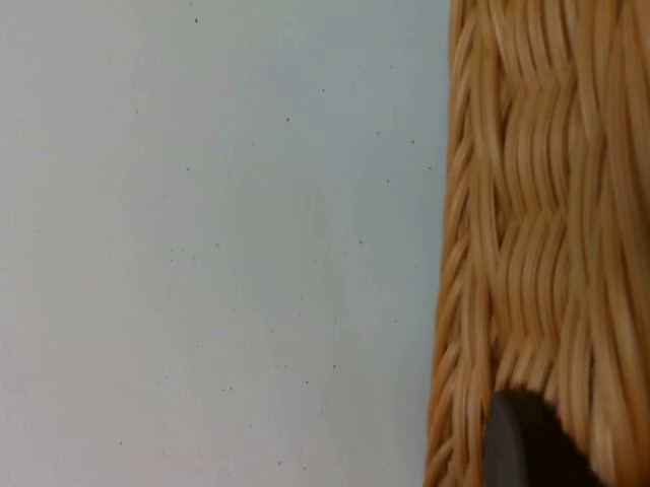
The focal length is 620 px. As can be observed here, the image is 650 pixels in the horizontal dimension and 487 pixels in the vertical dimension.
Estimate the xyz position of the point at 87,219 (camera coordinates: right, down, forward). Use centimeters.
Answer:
(-8.3, -1.2, 21.5)

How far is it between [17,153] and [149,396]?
92mm

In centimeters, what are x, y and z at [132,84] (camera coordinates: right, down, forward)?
(-7.2, -6.2, 22.9)

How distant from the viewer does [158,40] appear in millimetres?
236

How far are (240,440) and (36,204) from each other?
109 millimetres

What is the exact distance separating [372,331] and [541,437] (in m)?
0.166

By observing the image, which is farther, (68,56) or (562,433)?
(68,56)

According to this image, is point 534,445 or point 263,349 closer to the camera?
point 534,445

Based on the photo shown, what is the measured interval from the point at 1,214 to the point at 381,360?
153mm

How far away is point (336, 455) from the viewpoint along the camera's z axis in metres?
0.249

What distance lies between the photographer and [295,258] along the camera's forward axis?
0.822ft

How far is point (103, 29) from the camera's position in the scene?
22.6 cm

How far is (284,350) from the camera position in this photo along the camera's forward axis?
244 millimetres

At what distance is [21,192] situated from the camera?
0.675 feet

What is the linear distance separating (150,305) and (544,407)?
0.152m

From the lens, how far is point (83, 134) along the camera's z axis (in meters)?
0.218

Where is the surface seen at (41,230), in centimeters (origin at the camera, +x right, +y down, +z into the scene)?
(-9.5, -0.8, 20.7)

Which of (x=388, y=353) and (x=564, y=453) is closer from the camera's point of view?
(x=564, y=453)

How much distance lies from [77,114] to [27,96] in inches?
0.63

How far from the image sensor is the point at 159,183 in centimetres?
22.9

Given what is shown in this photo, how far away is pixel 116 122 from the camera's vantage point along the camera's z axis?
224mm
